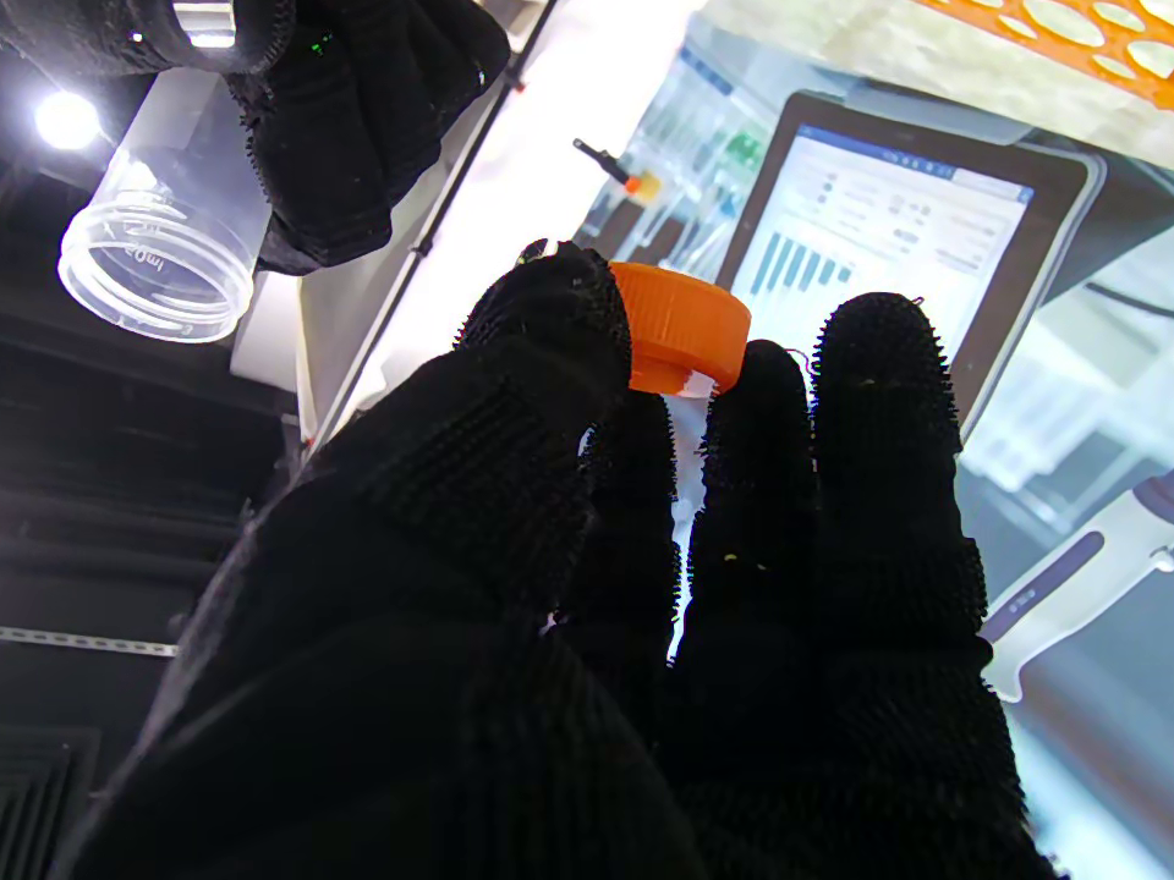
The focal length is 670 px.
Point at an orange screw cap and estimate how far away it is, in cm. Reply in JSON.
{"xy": [679, 330], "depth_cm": 11.6}
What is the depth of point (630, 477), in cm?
14.3
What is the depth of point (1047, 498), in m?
0.54
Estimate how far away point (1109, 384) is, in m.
0.53
